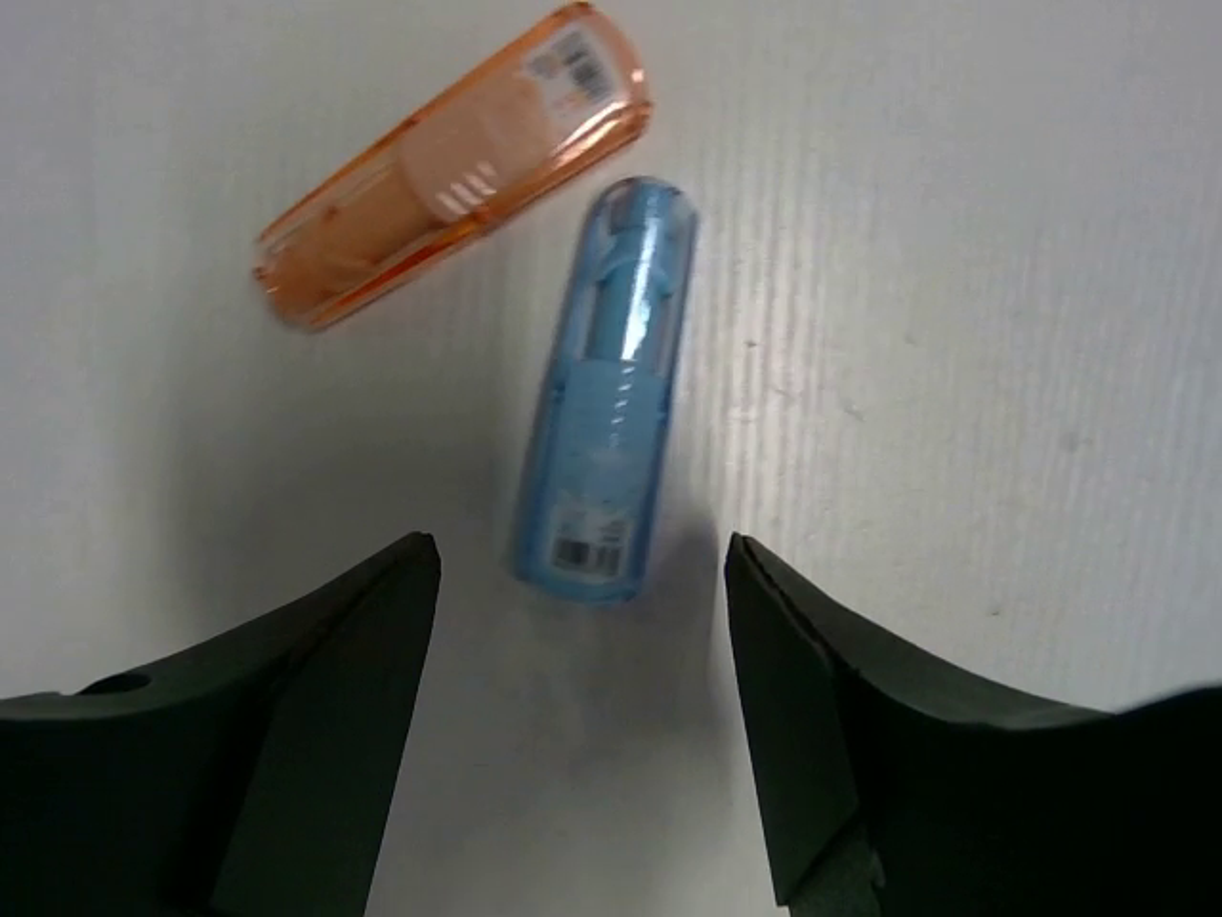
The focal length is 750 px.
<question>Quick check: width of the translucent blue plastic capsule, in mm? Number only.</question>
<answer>26</answer>
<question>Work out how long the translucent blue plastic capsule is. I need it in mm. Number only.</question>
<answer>85</answer>
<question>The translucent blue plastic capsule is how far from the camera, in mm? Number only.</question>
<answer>147</answer>
